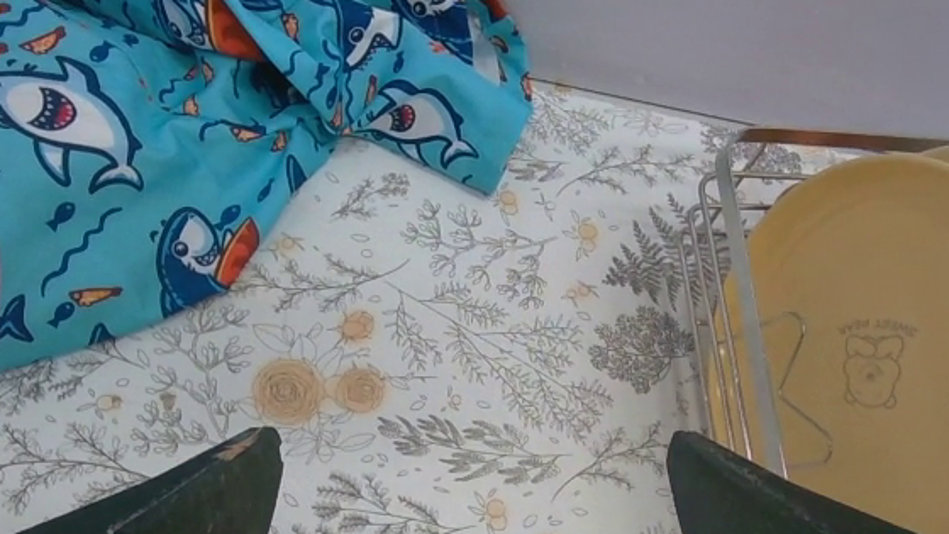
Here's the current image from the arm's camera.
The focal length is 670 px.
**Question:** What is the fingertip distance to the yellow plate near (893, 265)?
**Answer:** 257 mm

